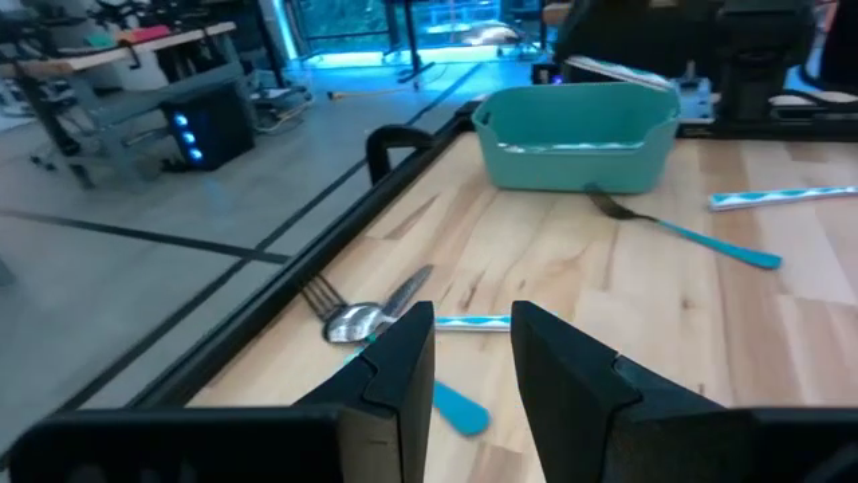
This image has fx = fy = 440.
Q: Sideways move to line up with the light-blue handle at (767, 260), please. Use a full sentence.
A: For the fingers to line up with the light-blue handle at (767, 260), the hand should shift 9.7 inches right.
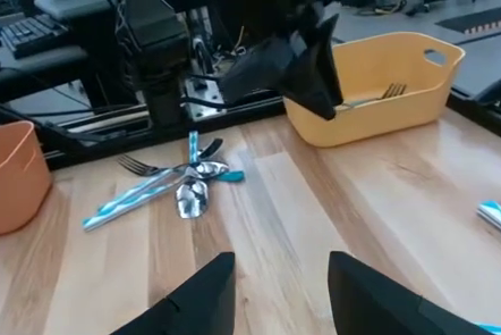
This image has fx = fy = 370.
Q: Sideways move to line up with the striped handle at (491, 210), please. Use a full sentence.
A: For the fingers to line up with the striped handle at (491, 210), the hand should shift 7.6 inches right.
